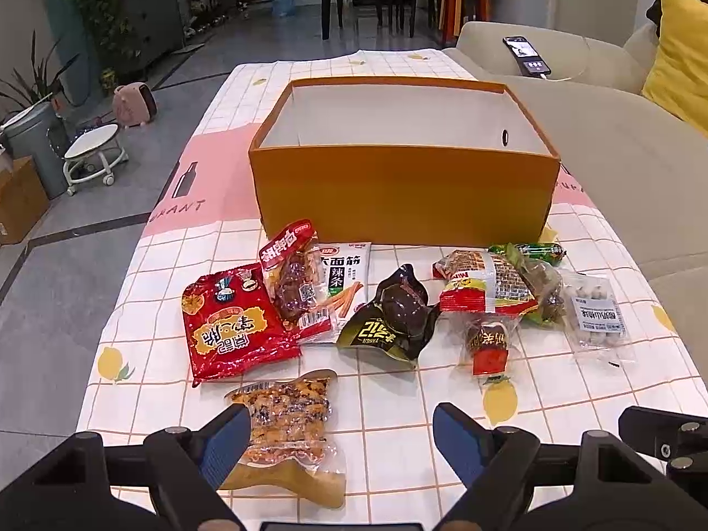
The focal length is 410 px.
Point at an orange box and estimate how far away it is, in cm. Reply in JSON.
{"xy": [383, 159], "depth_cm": 34.4}
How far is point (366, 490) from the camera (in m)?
0.264
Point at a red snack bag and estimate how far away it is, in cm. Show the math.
Location: (236, 331)
Edge pixels: (186, 334), (276, 311)
Apparent span = sqrt((276 - 186)**2 + (334 - 311)**2) = 93 px
Physical span ~ 7.9 cm
Distance from the camera = focal length * physical span / apparent span = 410 * 7.9 / 93 = 34.8 cm
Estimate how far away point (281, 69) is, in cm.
88.1
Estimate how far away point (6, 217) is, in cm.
113.1
